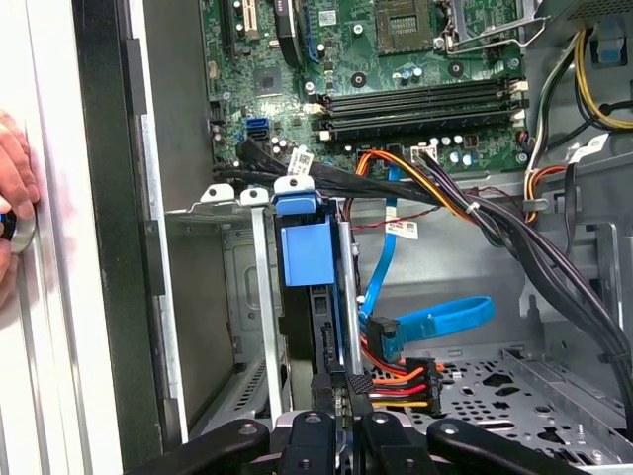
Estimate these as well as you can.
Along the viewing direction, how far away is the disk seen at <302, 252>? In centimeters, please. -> About 17.1 cm from the camera.
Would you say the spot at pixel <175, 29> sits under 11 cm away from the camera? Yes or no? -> no
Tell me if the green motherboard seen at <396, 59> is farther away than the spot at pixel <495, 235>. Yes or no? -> yes
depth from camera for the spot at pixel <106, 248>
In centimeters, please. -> Approximately 16.0 cm.
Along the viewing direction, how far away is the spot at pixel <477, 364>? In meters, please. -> That's 0.306 m.
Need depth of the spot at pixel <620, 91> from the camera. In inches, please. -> The spot at pixel <620, 91> sits about 11.9 in away.
